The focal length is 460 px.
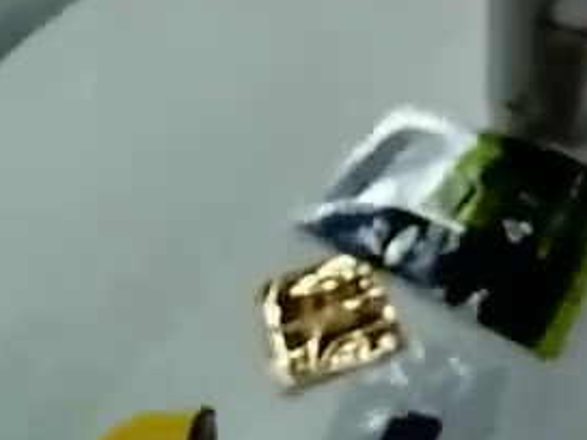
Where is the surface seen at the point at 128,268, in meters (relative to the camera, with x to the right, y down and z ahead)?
(-0.109, 0.030, 0.284)

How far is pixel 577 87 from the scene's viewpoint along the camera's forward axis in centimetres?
20.4

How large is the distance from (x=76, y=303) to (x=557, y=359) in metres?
0.283

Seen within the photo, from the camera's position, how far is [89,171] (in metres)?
0.375

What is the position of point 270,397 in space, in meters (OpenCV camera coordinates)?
(-0.014, 0.081, 0.201)

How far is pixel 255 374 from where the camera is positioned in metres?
0.211

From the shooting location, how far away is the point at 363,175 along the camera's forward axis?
0.267m

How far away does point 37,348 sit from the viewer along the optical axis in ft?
0.876

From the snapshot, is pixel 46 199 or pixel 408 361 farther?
pixel 46 199

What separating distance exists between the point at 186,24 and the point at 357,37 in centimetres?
25.3

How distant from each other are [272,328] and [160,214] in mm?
129

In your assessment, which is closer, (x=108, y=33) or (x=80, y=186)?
(x=80, y=186)

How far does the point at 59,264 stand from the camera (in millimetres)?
310

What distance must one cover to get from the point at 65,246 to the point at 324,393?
0.233 metres

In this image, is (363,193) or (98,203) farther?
(98,203)

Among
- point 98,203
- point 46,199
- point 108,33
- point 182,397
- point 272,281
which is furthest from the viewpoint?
point 108,33

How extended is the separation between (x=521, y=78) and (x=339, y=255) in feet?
0.444

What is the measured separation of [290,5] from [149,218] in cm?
30.2

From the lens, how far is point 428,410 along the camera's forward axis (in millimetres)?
174

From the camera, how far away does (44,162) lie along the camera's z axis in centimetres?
41.9

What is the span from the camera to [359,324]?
0.209 m

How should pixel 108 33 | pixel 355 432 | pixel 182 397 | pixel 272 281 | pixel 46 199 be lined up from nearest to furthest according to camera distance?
pixel 355 432 < pixel 182 397 < pixel 272 281 < pixel 46 199 < pixel 108 33

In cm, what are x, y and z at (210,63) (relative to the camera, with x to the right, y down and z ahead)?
(-8.7, -15.0, 42.9)
